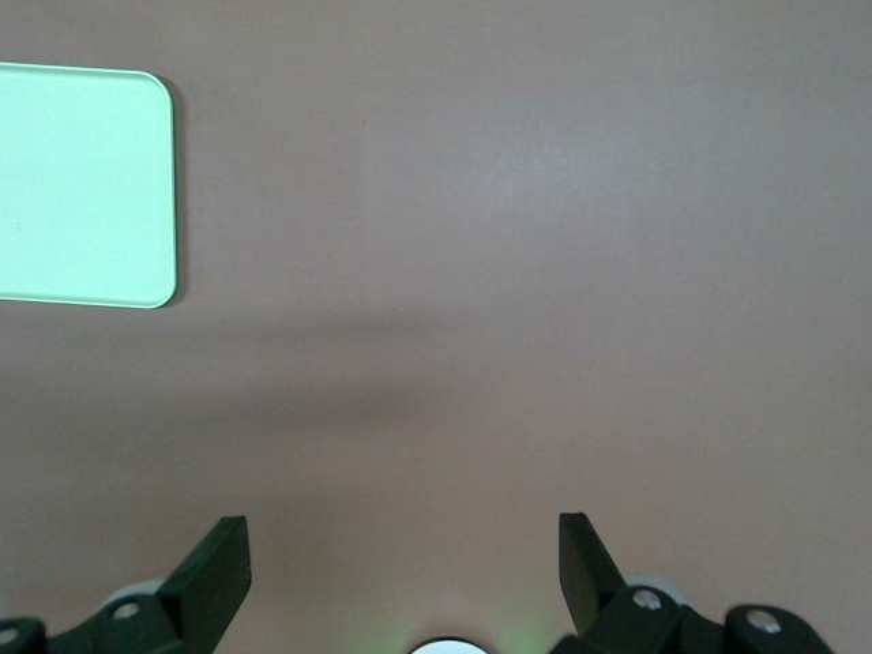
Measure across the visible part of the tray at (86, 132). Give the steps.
Real size ≈ 26.7 cm
Opposite edges: (87, 68), (87, 303)
Size in the image = 303 − 68 = 235 px
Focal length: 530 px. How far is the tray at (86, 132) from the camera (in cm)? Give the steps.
Distance = focal length × real size / size in the image = 530 × 26.7 / 235 = 60.2 cm
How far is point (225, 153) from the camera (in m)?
0.601
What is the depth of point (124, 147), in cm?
59.9
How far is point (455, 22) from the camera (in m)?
0.567
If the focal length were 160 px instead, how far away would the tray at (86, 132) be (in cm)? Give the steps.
Distance = focal length × real size / size in the image = 160 × 26.7 / 235 = 18.2 cm
